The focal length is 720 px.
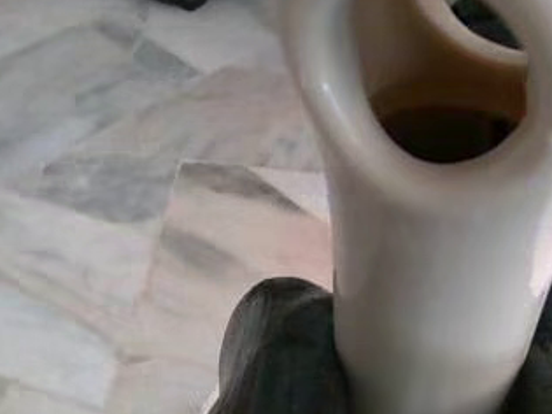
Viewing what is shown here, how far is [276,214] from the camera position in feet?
3.79

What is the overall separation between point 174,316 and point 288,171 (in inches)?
14.16

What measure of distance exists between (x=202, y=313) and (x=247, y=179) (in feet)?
0.95

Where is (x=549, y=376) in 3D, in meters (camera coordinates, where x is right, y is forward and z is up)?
(0.030, 0.074, -0.018)

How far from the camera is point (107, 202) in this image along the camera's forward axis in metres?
1.15

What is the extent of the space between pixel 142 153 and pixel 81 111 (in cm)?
15.8

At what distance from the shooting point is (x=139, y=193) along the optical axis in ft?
3.84

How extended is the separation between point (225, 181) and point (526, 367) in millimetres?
1134

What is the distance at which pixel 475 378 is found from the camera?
69 mm

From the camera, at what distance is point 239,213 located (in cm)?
115.3

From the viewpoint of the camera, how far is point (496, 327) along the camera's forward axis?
0.07 m

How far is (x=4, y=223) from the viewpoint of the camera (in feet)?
3.64

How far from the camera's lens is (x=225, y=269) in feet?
3.48

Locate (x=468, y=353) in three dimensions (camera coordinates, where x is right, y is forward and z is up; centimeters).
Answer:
(1.9, 6.6, -1.4)

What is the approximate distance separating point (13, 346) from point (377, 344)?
3.153ft

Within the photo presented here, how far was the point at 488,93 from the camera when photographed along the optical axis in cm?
6.4

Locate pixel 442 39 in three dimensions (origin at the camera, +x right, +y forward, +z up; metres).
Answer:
(0.016, 0.067, 0.016)

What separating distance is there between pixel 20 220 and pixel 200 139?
1.083 ft
